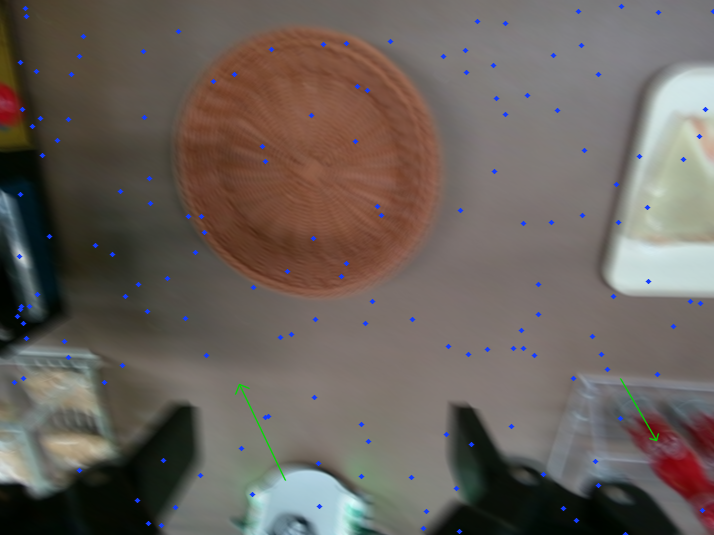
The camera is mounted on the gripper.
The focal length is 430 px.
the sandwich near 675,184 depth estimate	50.2 centimeters
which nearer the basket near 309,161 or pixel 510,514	pixel 510,514
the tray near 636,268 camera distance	54.6 centimeters
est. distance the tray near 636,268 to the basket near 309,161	43.0 centimeters
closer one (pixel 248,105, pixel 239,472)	pixel 248,105
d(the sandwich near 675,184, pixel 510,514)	55.4 centimeters
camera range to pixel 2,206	45.0 centimeters
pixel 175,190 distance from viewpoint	54.8 centimeters
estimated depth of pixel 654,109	47.2 centimeters
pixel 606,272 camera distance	55.6 centimeters
